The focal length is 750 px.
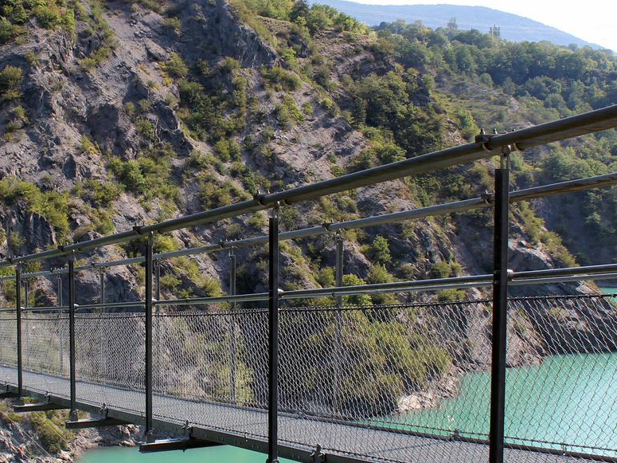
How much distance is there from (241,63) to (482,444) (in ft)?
107

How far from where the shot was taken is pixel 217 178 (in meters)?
29.7

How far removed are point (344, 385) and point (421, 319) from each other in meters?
0.48

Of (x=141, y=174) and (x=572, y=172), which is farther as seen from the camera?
(x=572, y=172)

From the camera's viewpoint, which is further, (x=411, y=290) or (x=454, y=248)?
(x=454, y=248)

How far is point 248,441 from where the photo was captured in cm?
256

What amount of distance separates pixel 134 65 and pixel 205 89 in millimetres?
3648

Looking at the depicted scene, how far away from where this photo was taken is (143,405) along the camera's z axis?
365cm

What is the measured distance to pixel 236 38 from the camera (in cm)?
3411

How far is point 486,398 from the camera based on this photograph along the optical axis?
8.06 ft

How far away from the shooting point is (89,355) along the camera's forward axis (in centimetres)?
454

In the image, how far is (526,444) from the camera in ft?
7.68

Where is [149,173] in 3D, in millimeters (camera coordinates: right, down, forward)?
(-5992, -2203, 27827)

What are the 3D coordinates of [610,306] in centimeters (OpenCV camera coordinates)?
(83, 21, 226)

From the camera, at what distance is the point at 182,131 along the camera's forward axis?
29652 mm

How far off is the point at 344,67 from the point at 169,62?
9.93 metres

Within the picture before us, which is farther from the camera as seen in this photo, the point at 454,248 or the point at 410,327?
the point at 454,248

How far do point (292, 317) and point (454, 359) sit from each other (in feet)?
2.06

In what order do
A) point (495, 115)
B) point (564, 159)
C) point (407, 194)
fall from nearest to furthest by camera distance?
point (407, 194) < point (564, 159) < point (495, 115)

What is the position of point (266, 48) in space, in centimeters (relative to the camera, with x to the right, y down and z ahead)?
(-201, -829, 3475)

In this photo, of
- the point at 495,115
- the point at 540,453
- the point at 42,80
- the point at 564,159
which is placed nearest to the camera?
the point at 540,453

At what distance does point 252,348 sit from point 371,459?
3.12 ft

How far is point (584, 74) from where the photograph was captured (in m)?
56.3
